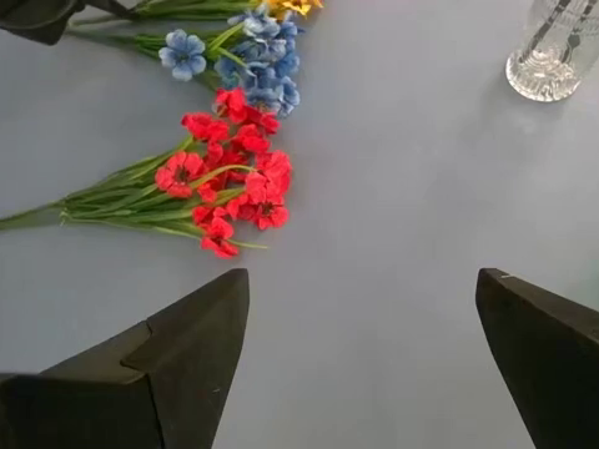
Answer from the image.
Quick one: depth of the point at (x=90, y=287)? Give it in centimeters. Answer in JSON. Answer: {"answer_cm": 32.8}
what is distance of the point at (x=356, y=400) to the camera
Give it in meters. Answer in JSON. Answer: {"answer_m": 0.266}
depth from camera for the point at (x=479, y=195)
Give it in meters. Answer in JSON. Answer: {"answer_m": 0.308}
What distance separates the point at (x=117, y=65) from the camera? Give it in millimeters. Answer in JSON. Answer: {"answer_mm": 417}
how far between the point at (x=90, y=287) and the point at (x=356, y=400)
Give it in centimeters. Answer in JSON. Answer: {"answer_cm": 21.8}
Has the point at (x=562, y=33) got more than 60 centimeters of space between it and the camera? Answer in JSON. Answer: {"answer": false}
